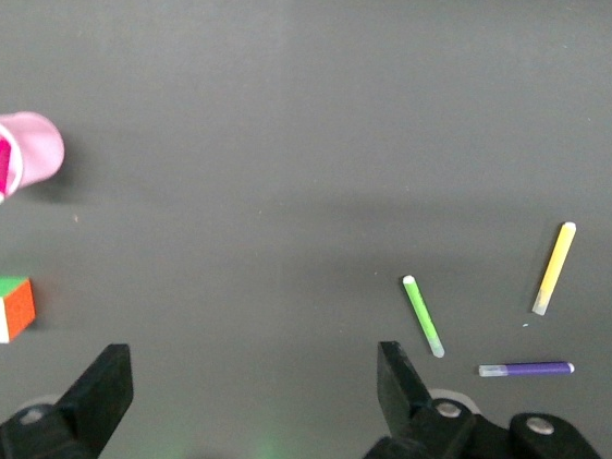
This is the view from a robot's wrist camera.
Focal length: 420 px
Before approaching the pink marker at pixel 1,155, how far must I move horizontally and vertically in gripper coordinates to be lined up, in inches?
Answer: You'd move 11.7 inches to the left and 3.8 inches up.
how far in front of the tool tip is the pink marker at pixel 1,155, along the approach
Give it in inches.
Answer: The pink marker at pixel 1,155: 11.9 inches.
